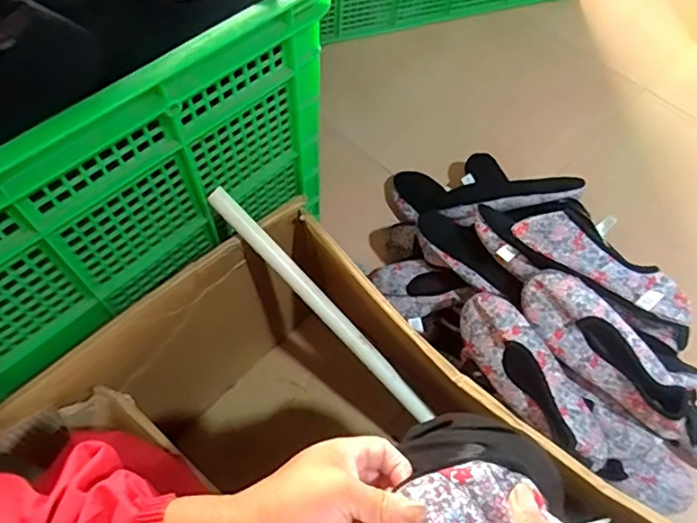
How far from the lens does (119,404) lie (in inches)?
23.75

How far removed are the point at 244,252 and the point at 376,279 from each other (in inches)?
10.55

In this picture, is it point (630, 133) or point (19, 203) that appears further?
point (630, 133)

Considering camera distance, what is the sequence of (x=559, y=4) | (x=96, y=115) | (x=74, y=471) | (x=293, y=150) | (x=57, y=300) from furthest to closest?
(x=559, y=4), (x=293, y=150), (x=57, y=300), (x=96, y=115), (x=74, y=471)

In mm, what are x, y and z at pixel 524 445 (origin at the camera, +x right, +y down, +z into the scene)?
(147, 153, 452)

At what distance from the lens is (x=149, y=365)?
2.281ft

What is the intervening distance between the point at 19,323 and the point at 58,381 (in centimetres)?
7.6

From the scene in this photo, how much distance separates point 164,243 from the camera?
0.654 meters

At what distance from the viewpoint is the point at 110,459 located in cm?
35.8

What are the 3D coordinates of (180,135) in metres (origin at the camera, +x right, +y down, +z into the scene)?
(-0.165, -0.125, 0.538)

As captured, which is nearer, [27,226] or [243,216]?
[27,226]

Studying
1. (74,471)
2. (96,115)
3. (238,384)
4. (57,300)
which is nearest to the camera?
(74,471)

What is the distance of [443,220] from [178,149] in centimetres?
41.9

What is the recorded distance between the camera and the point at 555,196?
3.054 feet

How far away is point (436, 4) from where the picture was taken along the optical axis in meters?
1.257

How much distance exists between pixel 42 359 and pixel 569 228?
0.660m

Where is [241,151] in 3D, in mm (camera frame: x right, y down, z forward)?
(-128, -132, 652)

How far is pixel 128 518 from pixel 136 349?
0.369m

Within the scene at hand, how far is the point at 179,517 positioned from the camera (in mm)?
325

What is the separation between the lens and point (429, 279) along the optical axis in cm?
86.9

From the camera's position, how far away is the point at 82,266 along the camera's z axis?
58.2 cm

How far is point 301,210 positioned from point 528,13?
98.3 cm
